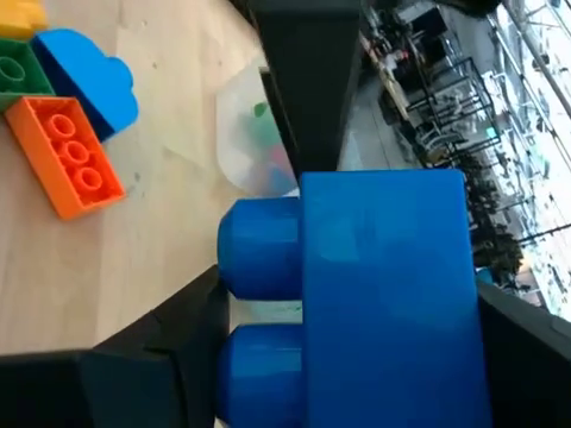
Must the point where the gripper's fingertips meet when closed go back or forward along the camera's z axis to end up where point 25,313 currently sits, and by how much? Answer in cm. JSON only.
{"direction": "forward", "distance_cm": 7.7}

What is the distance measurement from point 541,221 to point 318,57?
468.5 cm

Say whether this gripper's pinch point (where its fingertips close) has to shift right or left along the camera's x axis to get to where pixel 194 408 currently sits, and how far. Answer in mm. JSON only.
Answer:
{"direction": "left", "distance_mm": 33}

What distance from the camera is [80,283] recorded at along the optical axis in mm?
213

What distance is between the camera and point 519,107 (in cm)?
416.8

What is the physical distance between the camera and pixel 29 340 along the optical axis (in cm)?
18.3

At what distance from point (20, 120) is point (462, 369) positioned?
0.750ft

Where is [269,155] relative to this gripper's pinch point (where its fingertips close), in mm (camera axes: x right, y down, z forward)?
(-31, -74, 253)

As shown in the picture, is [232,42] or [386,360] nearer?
[386,360]

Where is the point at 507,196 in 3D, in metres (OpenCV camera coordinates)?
(2.521, -0.197, 4.217)

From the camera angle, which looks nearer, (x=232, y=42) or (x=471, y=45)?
(x=232, y=42)

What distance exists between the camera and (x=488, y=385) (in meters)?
0.077

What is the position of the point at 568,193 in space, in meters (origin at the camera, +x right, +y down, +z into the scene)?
(2.875, -0.213, 3.733)

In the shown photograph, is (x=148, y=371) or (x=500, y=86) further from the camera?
(x=500, y=86)

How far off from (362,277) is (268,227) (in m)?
0.024

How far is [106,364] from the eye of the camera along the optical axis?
0.153 ft

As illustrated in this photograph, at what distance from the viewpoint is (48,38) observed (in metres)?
0.214

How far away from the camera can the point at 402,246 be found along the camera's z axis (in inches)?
3.12

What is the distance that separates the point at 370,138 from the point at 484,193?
1.540 m

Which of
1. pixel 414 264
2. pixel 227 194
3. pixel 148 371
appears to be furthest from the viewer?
pixel 227 194

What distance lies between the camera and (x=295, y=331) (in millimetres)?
86

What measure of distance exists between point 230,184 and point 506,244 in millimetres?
2834

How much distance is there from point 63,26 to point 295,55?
244mm

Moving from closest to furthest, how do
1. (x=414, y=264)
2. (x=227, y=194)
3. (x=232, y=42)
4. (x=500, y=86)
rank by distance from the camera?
(x=414, y=264) < (x=227, y=194) < (x=232, y=42) < (x=500, y=86)

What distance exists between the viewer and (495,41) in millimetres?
4328

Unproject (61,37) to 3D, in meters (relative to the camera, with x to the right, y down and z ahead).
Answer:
(-0.126, -0.100, 0.222)

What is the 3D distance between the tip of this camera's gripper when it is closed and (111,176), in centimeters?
17.3
